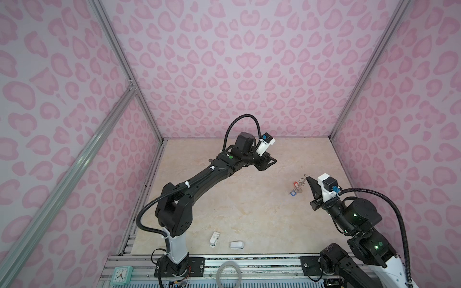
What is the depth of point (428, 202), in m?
0.658
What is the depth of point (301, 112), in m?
1.110
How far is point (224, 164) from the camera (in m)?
0.597
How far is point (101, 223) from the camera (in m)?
0.747
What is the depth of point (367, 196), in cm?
95.8
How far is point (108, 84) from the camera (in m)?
0.790
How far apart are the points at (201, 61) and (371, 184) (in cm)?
106.6
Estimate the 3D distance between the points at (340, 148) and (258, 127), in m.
0.772
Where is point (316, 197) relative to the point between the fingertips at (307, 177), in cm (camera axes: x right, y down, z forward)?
1.3, 6.3, -4.3
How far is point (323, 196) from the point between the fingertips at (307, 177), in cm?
11.2
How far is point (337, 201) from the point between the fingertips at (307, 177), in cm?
12.5
